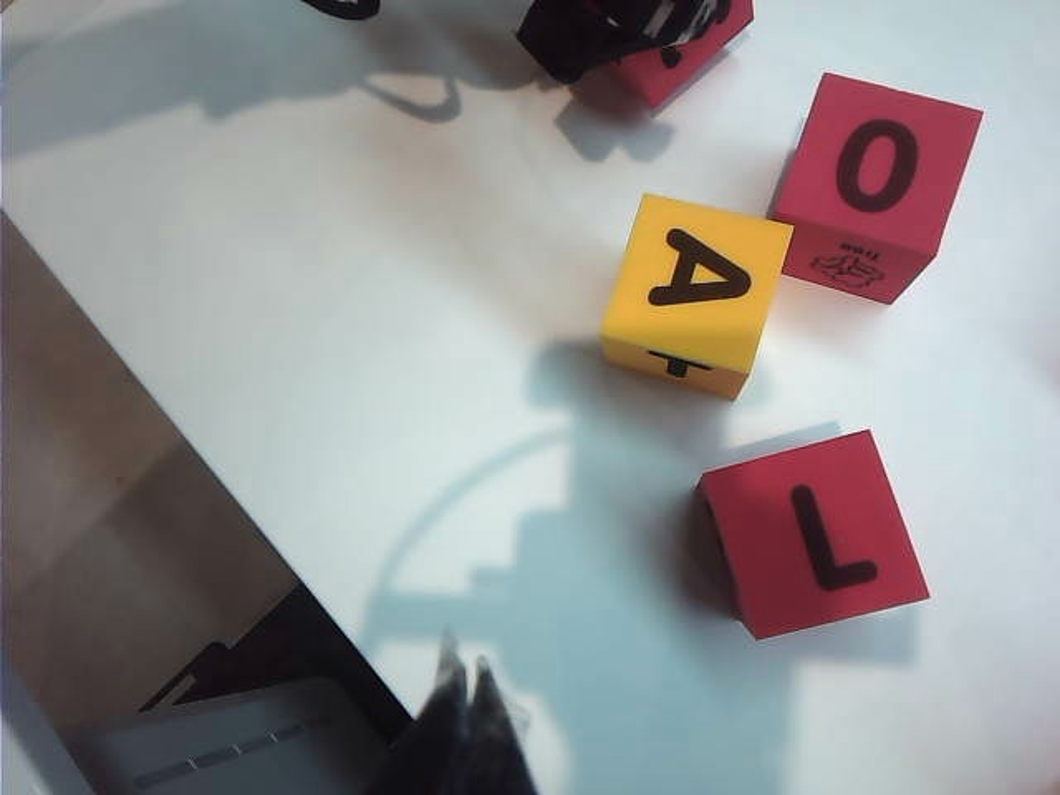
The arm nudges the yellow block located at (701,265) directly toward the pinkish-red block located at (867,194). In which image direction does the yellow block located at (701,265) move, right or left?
right
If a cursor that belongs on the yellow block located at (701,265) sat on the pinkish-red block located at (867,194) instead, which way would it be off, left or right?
right
